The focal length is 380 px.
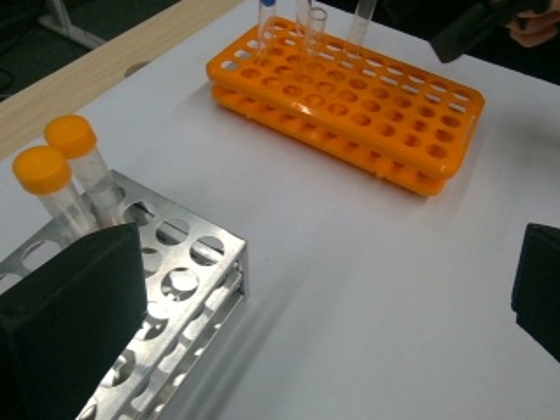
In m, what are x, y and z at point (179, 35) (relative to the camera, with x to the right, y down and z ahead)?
(-0.132, -0.229, 0.503)

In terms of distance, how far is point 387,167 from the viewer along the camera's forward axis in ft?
1.075

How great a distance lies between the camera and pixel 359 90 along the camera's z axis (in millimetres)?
346

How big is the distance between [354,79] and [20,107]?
0.347 metres

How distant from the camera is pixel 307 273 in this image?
0.286m

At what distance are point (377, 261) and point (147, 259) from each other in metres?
0.173

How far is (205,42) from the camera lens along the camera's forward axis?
0.460 metres

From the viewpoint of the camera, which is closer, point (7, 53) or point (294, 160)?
point (294, 160)

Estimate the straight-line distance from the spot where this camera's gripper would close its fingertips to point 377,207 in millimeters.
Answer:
225

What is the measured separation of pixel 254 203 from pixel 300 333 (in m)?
0.115

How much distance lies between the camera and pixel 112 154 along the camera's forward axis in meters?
0.345

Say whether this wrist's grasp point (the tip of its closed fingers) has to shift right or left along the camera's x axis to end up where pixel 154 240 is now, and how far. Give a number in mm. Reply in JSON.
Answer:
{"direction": "left", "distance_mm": 82}

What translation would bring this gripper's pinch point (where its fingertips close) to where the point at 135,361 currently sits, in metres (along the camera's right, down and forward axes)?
(-0.079, 0.061, 0.061)

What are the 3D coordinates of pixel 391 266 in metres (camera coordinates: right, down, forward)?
(0.087, 0.044, 0.293)

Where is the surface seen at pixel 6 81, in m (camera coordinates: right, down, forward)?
(-0.999, -0.470, 1.415)

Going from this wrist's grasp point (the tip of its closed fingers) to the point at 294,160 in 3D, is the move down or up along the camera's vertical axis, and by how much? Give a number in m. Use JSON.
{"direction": "up", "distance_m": 0.054}

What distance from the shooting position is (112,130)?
36.4cm

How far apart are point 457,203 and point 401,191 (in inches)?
1.99

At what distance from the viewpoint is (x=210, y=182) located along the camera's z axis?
33.3 cm

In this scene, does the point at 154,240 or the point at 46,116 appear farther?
the point at 46,116

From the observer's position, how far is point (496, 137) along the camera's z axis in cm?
38.7

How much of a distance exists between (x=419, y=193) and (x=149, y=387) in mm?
250

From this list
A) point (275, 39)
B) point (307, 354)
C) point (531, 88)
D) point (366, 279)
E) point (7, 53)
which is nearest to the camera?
point (307, 354)

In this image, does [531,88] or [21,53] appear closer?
[531,88]

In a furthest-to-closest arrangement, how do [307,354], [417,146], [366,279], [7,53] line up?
[7,53], [417,146], [366,279], [307,354]

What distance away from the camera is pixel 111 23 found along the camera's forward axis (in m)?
1.729

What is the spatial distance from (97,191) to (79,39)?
5.435 ft
